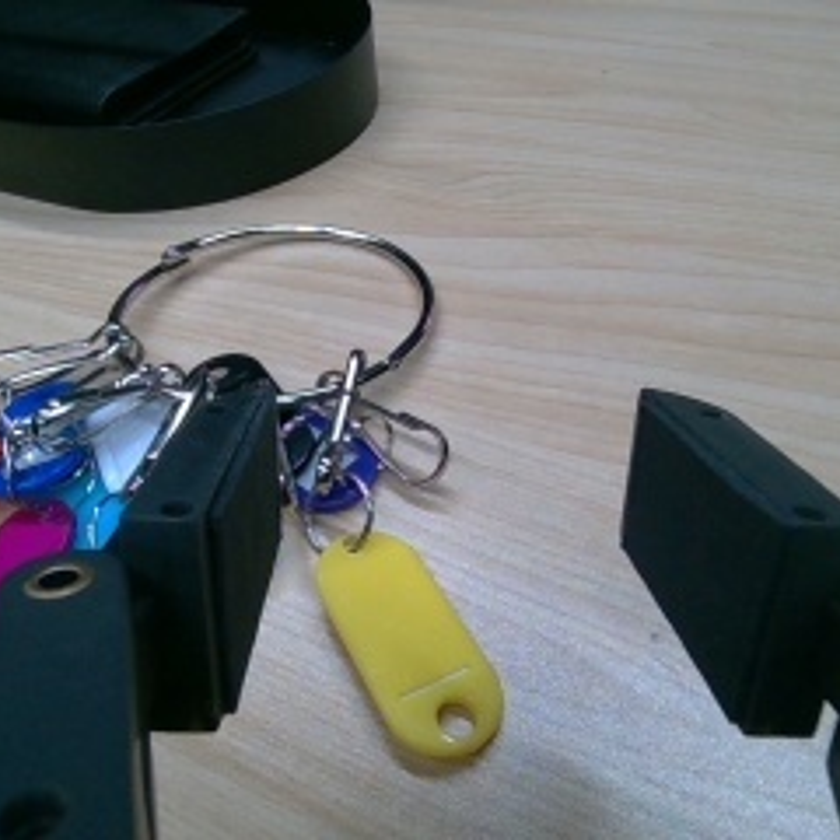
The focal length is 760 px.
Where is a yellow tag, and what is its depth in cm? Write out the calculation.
Location: (432, 677)
Endpoints: (361, 548), (470, 755)
Apparent span = √((470 - 361)² + (755 - 548)²) = 234 px
Actual span ≈ 4.2 cm
Depth = focal length · actual span / apparent span = 760 · 4.2 / 234 = 13.6 cm
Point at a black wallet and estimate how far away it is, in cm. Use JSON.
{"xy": [75, 61], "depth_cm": 29.9}
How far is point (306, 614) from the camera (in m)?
0.148
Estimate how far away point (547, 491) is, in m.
0.164
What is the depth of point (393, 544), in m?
0.150
